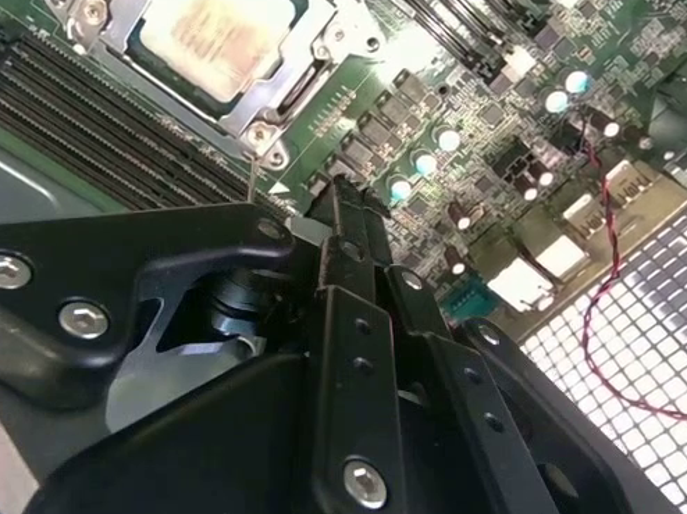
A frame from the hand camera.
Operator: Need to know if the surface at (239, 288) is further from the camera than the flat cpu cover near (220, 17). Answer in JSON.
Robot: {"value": false}
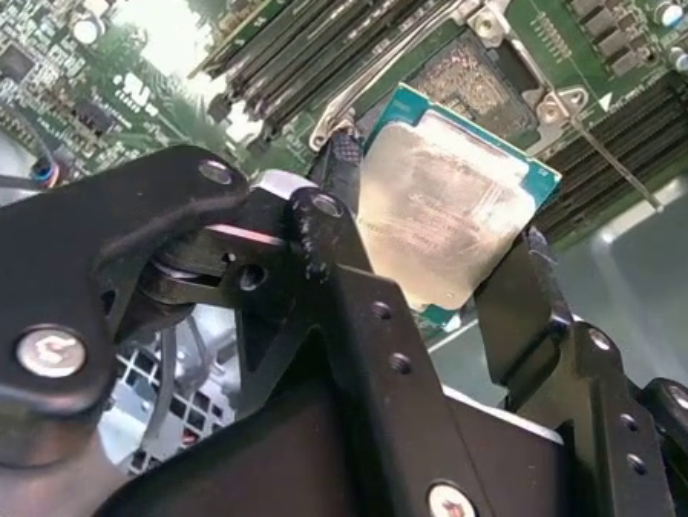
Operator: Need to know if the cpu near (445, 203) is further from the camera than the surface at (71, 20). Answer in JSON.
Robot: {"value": false}
